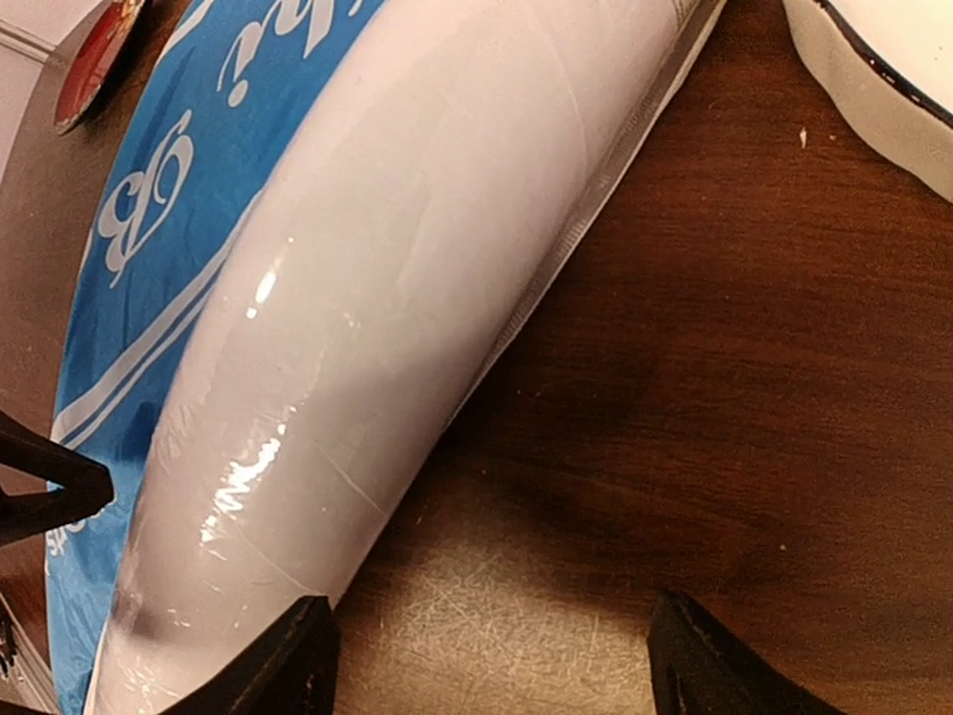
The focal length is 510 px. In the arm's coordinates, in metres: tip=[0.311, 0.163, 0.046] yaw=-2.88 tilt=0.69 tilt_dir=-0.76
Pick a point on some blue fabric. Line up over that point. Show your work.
Blue fabric: pixel (246, 66)
Going straight down, the gripper lands at: (547, 578)
Gap right in the picture ≈ -0.101 m
Gap up in the picture ≈ 0.178 m
Picture right, in the arm's axes = (cos(yaw), sin(yaw)) = (cos(-2.88), sin(-2.88)) = (-0.966, -0.259)
Picture up, in the arm's axes = (-sin(yaw), cos(yaw)) = (0.259, -0.966)
Move = gap right × picture right + gap up × picture up = -0.101 × (-0.966, -0.259) + 0.178 × (0.259, -0.966) = (0.144, -0.146) m
Goal = tip + move = (0.311, 0.163) + (0.144, -0.146) = (0.455, 0.017) m
Distance to move = √(0.144² + (-0.146)²) = 0.205 m
Lined up already (within 0.02 m)? 0.205 ≥ 0.02, so no
